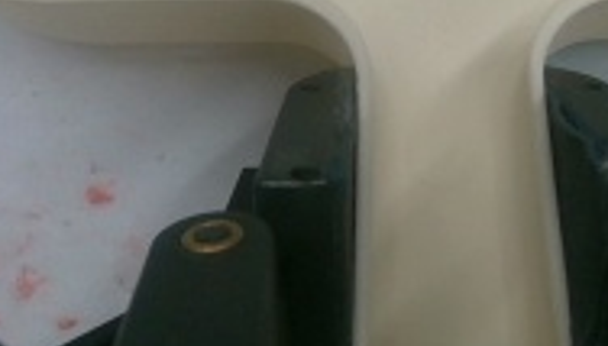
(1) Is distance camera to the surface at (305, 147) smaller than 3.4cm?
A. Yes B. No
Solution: B
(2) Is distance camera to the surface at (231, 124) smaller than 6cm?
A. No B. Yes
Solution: A
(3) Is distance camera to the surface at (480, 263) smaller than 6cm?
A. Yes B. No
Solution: B
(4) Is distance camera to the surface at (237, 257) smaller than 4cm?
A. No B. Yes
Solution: A
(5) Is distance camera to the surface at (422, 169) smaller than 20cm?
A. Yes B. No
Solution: A
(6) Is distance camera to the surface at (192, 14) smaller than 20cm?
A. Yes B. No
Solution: A
